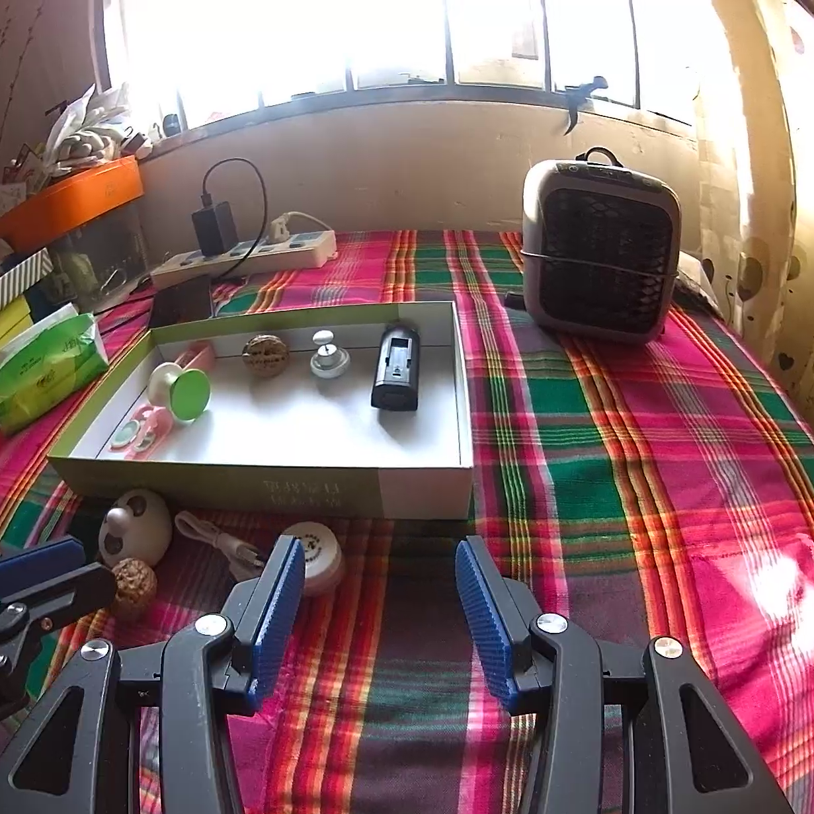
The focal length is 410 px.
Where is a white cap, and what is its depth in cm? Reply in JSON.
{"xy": [322, 550], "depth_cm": 15.4}
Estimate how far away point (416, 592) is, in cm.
15.6
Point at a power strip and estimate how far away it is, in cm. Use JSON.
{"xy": [307, 248], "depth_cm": 41.9}
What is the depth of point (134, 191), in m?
0.469
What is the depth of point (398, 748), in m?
0.112
